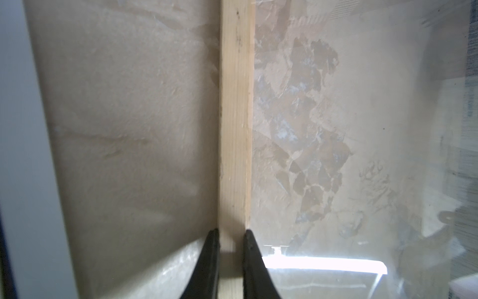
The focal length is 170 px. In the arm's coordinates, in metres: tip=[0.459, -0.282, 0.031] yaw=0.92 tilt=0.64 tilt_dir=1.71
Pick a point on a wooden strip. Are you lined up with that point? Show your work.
Wooden strip: pixel (238, 10)
Where the gripper would land if lowered vertically: (228, 241)
Gap right in the picture ≈ 0.003 m
Gap up in the picture ≈ 0.115 m
Picture right, in the arm's axes = (cos(yaw), sin(yaw)) = (cos(0.92), sin(0.92)) = (0.606, 0.796)
Picture up, in the arm's axes = (-sin(yaw), cos(yaw)) = (-0.796, 0.606)
Move = gap right * picture right + gap up * picture up = 0.003 * (0.606, 0.796) + 0.115 * (-0.796, 0.606) = (-0.090, 0.072) m
New position = tip + move = (0.459, -0.282) + (-0.090, 0.072) = (0.369, -0.210) m
Distance to move = sqrt((-0.090)^2 + 0.072^2) = 0.115 m
Lined up (within 0.02 m)? 0.115 >= 0.02, so no
